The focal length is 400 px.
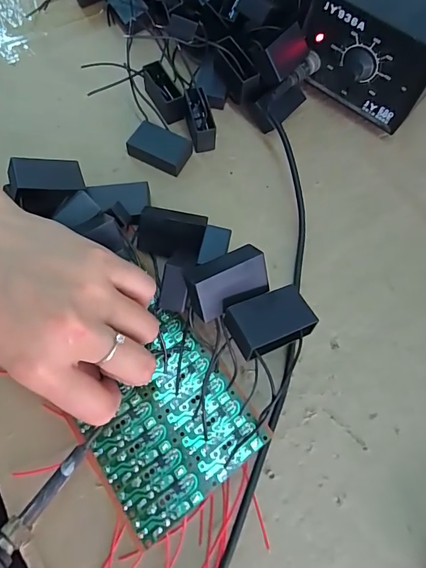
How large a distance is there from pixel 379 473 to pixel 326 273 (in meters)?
0.131

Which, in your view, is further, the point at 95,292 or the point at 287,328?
the point at 287,328

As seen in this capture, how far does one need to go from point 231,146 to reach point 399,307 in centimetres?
18.5

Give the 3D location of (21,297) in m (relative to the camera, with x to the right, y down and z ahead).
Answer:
(-0.088, 0.005, 0.186)

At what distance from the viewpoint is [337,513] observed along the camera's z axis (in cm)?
26.4

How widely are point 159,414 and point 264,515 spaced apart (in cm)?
8.4

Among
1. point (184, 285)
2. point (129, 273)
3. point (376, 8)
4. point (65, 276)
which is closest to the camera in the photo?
point (65, 276)

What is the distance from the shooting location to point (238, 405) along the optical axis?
26.8 cm

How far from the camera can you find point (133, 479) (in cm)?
25.0

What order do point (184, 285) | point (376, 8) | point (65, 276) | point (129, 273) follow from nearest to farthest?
1. point (65, 276)
2. point (129, 273)
3. point (184, 285)
4. point (376, 8)

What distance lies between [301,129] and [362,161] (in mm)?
61

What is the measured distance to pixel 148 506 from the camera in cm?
24.6

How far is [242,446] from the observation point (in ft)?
0.852

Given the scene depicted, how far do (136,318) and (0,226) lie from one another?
84 mm

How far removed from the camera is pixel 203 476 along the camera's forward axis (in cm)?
25.3

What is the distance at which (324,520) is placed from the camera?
26.3cm

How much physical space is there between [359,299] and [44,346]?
0.221 m

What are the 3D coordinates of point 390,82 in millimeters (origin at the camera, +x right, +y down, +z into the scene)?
(143, -163, 308)

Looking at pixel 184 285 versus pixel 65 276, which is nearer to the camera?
pixel 65 276

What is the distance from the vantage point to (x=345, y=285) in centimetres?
31.0

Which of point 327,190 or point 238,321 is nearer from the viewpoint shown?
point 238,321

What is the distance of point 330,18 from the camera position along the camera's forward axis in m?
0.297

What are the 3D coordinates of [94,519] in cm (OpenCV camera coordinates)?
(-7.0, 13.4, 25.6)
